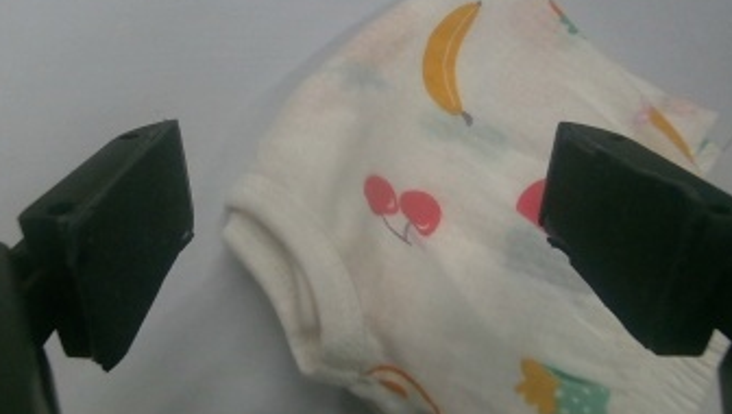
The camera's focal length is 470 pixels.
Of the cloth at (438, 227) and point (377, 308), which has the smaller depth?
point (377, 308)
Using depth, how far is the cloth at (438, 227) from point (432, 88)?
49 mm
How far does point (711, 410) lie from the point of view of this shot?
156 mm
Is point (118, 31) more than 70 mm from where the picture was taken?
yes
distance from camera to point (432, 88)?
163 mm
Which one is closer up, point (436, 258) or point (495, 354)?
point (495, 354)
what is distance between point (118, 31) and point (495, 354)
162 mm
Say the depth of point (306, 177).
130 mm
